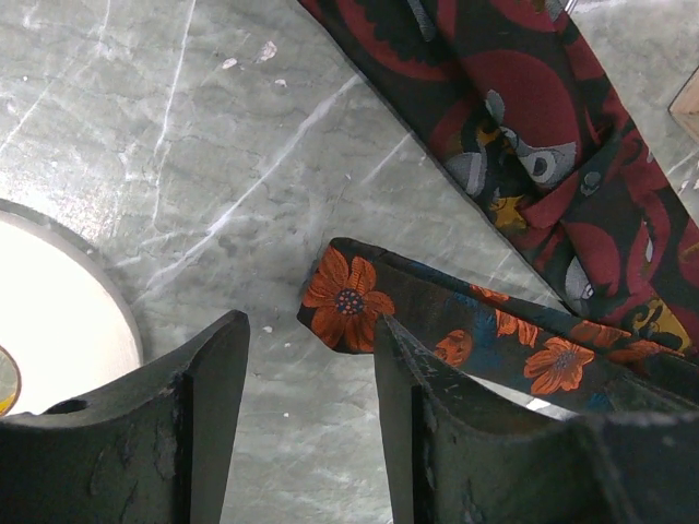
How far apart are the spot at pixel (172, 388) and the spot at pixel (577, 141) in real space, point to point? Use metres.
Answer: ~0.161 m
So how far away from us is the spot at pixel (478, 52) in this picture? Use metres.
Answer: ~0.150 m
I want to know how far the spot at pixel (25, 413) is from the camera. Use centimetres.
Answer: ~7.2 cm
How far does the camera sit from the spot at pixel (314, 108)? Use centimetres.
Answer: ~16.2 cm
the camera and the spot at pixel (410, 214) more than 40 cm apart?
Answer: No
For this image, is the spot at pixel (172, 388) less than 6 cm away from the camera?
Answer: No
